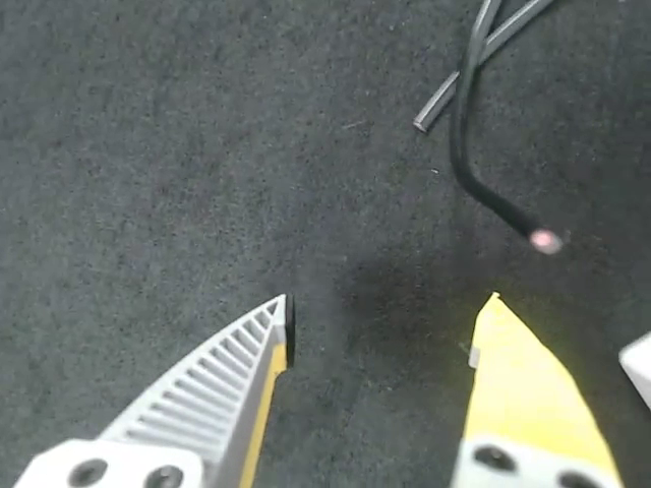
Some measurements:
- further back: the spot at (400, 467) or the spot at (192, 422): The spot at (400, 467)
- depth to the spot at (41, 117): 15.7 cm
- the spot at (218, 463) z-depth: 7.5 cm
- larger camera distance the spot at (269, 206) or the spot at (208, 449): The spot at (269, 206)
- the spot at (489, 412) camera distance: 7.6 cm
